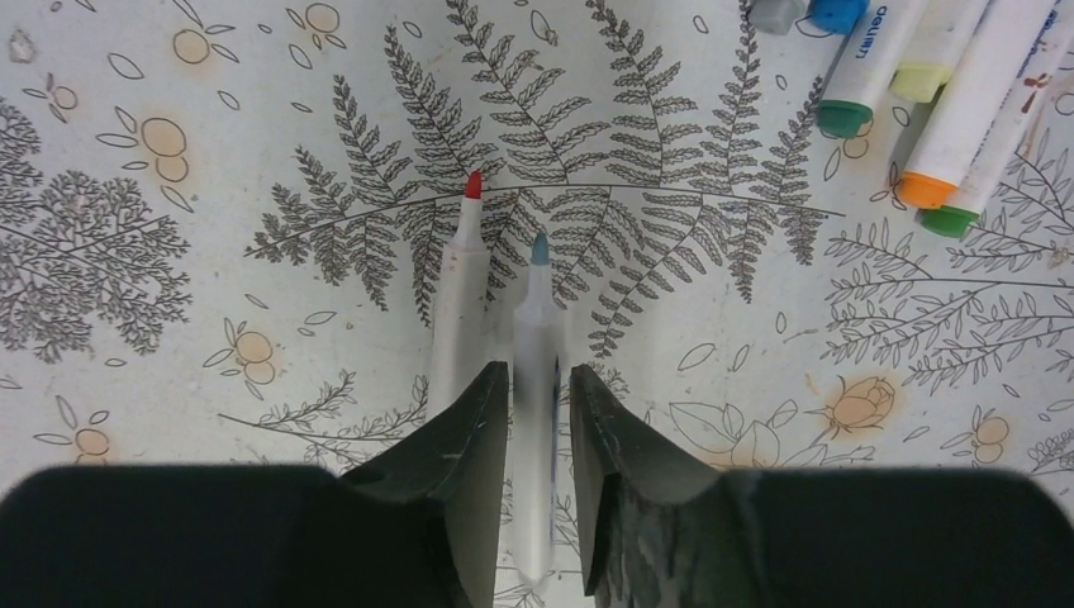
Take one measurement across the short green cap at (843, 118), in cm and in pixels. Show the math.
Actual size ~ 1.1 cm
Opposite edges: (818, 115), (864, 122)
Size in pixels = sqrt((864 - 818)**2 + (122 - 115)**2) = 47 px
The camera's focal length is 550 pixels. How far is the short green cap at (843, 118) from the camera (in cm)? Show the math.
Distance = focal length * actual size / size in pixels = 550 * 1.1 / 47 = 12.9 cm
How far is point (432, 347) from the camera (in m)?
0.158
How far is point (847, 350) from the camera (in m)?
0.162
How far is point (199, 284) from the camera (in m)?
0.152
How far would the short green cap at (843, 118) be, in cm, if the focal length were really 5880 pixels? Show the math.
Distance = focal length * actual size / size in pixels = 5880 * 1.1 / 47 = 137.6 cm
